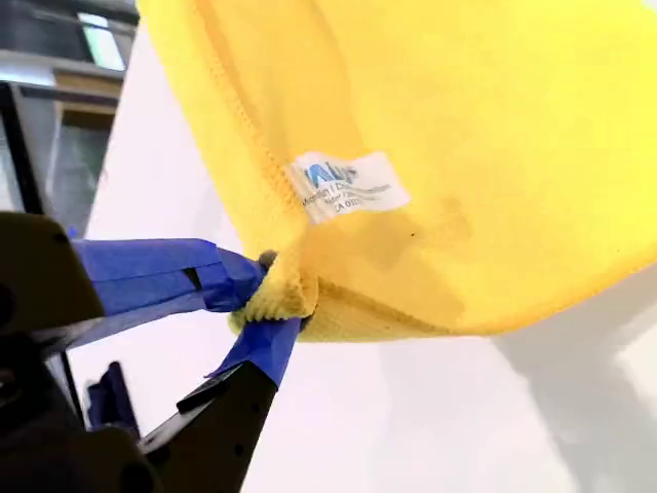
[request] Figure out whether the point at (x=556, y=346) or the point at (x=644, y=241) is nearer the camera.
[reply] The point at (x=644, y=241)
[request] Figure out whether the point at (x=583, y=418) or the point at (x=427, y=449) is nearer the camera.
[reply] The point at (x=583, y=418)
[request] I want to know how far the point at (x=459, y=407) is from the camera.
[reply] About 28.1 cm
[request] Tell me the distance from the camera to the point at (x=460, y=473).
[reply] About 28.8 cm
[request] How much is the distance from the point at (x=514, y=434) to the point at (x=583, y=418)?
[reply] About 4.1 cm
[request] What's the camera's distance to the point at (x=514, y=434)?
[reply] About 25.7 cm
